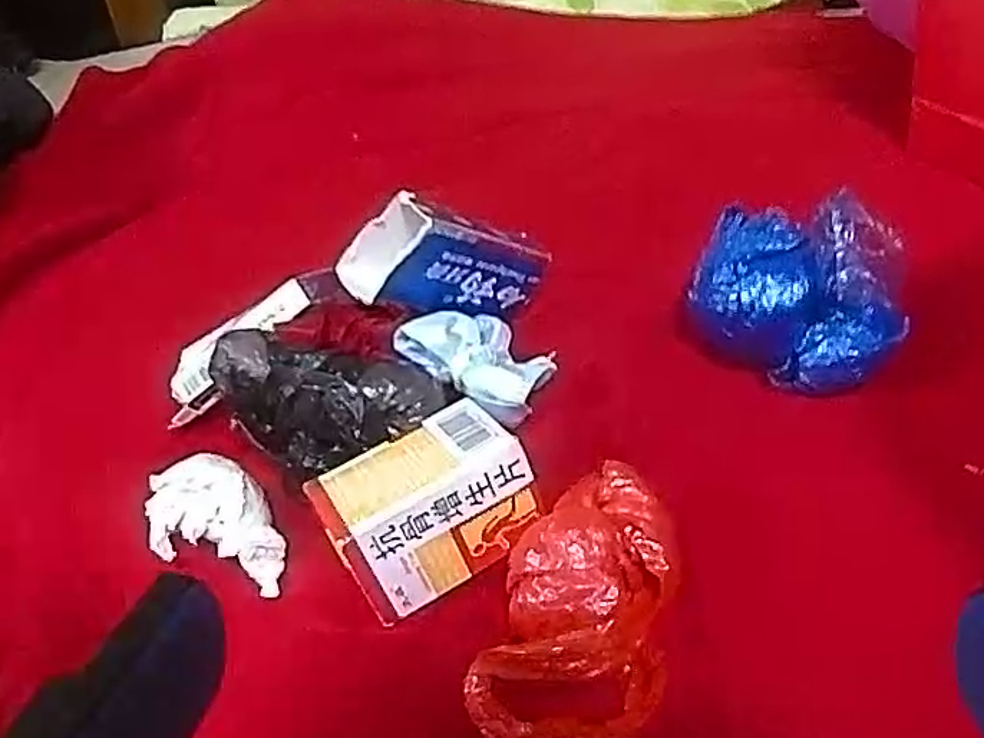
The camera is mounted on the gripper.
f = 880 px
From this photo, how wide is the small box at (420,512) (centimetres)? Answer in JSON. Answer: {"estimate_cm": 7.9}
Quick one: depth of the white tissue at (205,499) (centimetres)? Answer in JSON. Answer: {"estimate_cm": 35.5}
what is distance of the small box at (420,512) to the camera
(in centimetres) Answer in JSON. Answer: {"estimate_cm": 31.0}
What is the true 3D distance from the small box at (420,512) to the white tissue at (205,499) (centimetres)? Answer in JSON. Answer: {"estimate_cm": 11.7}
